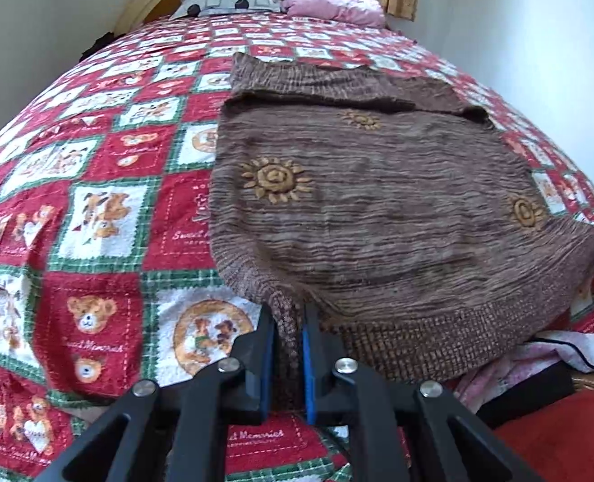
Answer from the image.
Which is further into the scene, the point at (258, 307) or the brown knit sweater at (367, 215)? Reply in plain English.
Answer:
Between the point at (258, 307) and the brown knit sweater at (367, 215), the greater distance from the camera belongs to the brown knit sweater at (367, 215).
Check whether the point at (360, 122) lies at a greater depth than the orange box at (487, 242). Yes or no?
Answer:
This photo doesn't show any orange box.
